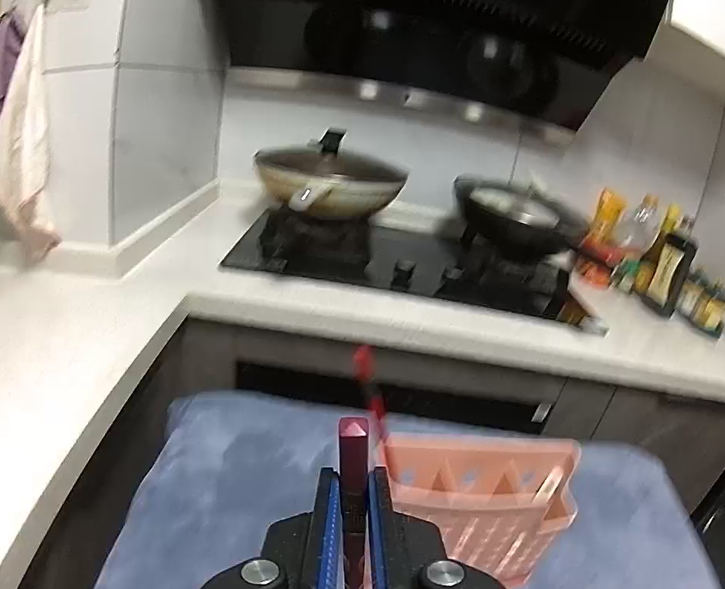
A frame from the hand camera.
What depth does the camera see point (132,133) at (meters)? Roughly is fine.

roughly 0.69 m

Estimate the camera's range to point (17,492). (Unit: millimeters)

roughly 311 mm

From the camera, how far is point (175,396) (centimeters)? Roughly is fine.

roughly 76 cm

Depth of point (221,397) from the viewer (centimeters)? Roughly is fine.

roughly 58 cm

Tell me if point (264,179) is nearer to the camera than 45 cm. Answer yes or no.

no

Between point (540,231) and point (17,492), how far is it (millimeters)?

roughly 919 mm

